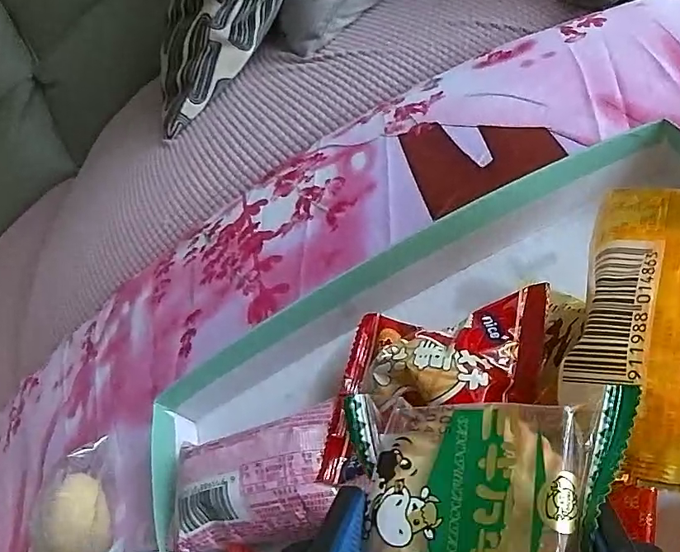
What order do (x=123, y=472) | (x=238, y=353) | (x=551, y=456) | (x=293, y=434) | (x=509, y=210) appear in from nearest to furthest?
(x=551, y=456) < (x=293, y=434) < (x=509, y=210) < (x=238, y=353) < (x=123, y=472)

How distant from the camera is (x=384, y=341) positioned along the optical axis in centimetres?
19.9

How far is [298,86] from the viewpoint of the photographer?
429 mm

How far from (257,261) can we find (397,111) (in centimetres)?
13.6

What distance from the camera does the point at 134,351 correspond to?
34.1 cm

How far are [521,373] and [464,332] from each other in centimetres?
2.4

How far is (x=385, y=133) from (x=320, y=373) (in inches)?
6.60

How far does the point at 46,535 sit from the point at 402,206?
0.28 m

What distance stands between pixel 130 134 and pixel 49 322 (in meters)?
0.27

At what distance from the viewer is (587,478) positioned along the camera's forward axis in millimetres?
89

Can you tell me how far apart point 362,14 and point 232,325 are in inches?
13.04

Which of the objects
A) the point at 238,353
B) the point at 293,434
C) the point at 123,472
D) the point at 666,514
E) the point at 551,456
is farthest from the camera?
the point at 123,472

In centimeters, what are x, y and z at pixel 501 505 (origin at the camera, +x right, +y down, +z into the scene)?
(3.2, 4.6, 9.2)

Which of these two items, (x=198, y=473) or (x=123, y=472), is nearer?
(x=198, y=473)

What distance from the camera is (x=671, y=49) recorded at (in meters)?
0.25

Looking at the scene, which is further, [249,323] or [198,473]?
[249,323]

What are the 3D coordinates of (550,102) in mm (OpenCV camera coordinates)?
(117, -107, 270)

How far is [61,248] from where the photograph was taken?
1.838ft

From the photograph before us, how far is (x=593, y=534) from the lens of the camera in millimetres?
80

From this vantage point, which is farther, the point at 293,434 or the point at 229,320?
the point at 229,320

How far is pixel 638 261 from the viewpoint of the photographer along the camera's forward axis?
11.8cm

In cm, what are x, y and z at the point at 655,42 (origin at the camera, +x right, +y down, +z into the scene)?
(19.1, -16.6, 26.3)

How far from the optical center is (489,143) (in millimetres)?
272
